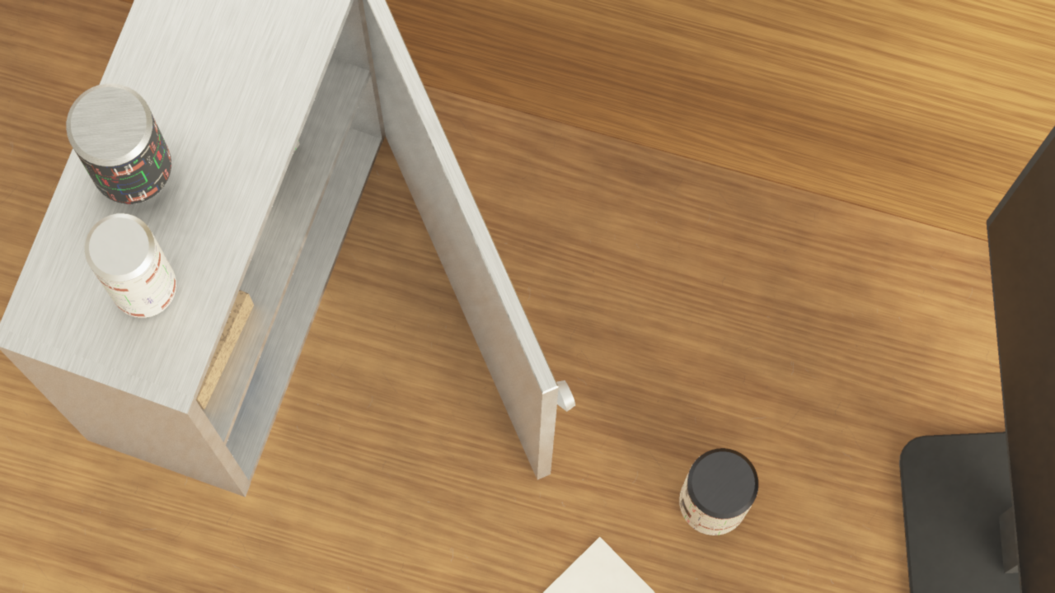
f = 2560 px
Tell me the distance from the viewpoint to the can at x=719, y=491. 2.36 metres
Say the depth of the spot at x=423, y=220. 2.53 metres
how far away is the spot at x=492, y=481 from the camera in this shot 2.48 metres
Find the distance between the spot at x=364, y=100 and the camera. 2.43 metres
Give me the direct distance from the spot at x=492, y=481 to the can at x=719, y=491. 0.24 metres
